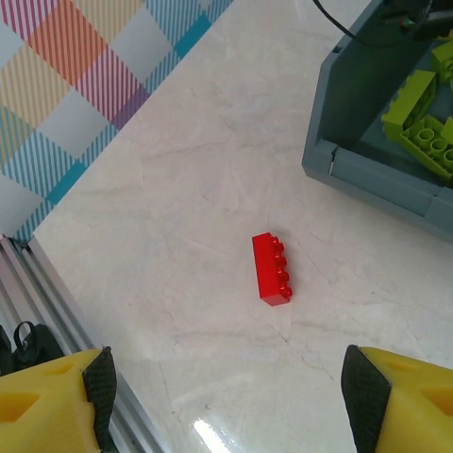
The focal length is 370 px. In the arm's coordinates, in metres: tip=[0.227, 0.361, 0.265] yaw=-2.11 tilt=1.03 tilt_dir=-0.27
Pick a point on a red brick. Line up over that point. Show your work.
Red brick: pixel (271, 269)
Spot straight below the gripper: (358, 412)
Offset right in the image ≈ -0.053 m
Offset up in the image ≈ 0.121 m
Image right, in the arm's axes = (cos(yaw), sin(yaw)) = (cos(-2.11), sin(-2.11)) = (-0.513, -0.858)
Image up, in the arm's axes = (-sin(yaw), cos(yaw)) = (0.858, -0.513)
Move = offset right × image right + offset up × image up = -0.053 × (-0.513, -0.858) + 0.121 × (0.858, -0.513) = (0.131, -0.017) m
Goal = tip + move = (0.227, 0.361) + (0.131, -0.017) = (0.358, 0.344) m
Length of the move = √(0.131² + (-0.017)²) = 0.132 m
Lined up before moving (within 0.02 m)? 0.132 ≥ 0.02, so no
